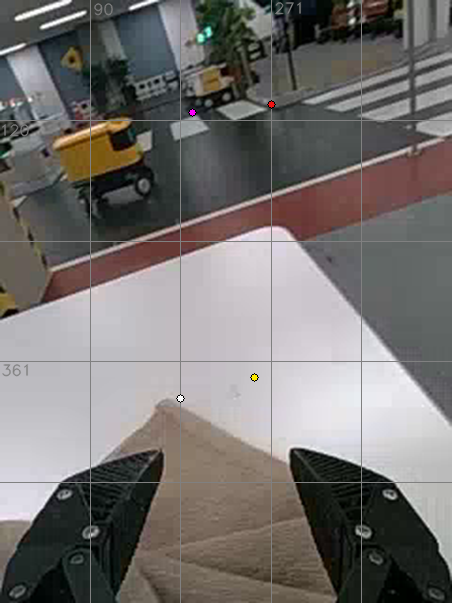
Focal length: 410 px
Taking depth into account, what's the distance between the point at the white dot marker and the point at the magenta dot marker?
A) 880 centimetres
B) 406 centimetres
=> A
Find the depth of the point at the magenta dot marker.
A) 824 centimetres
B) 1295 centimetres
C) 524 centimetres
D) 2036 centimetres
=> A
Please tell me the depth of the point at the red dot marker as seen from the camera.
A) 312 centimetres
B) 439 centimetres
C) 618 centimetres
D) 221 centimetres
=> C
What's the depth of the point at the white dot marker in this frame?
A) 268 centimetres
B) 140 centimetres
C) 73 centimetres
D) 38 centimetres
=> D
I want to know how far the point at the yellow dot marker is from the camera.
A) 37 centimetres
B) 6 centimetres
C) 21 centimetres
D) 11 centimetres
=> A
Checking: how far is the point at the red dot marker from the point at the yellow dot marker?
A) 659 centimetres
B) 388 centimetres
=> A
